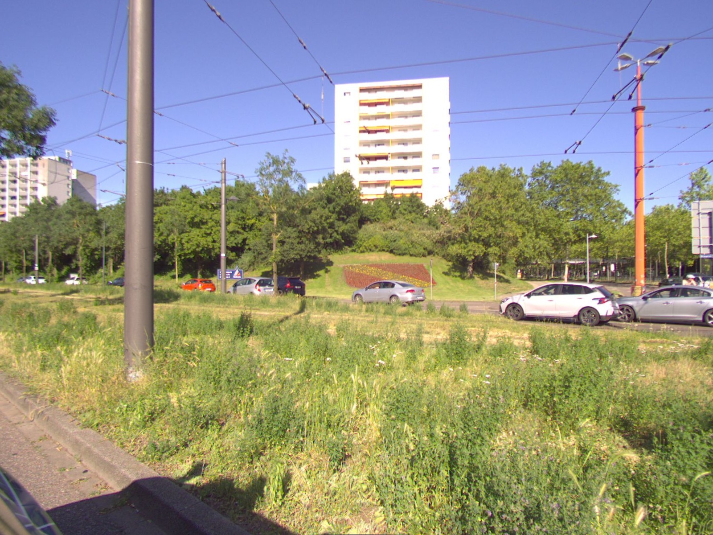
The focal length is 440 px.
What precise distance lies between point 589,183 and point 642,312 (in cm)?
6297

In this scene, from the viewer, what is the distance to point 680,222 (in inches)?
2475

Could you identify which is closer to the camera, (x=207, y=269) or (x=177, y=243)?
(x=177, y=243)

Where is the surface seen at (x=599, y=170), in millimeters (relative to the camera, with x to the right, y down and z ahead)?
(37061, -14312, 67300)

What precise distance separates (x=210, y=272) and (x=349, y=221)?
1931 centimetres

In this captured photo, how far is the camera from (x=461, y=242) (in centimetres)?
4469

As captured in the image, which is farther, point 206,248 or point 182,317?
point 206,248

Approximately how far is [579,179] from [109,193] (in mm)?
66740

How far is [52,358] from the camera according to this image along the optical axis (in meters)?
6.70

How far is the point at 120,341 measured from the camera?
8132 millimetres

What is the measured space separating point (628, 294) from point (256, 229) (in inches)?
1835

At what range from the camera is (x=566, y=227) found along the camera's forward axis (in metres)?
67.3

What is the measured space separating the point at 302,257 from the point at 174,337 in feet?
115

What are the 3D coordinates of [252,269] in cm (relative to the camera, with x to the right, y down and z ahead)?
(-1062, 25, 4581)

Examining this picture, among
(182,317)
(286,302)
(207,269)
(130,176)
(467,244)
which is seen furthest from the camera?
(207,269)

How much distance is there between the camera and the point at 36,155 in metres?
14.1

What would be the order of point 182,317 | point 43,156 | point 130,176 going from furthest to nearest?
1. point 43,156
2. point 182,317
3. point 130,176

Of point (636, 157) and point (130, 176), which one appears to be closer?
point (130, 176)

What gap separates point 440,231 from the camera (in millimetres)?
52415

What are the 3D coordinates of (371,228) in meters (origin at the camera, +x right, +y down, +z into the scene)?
(1.91, -4.70, 55.03)

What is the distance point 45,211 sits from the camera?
49.1 m

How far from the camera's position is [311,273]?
47775 millimetres

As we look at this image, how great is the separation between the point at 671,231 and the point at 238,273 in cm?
6199
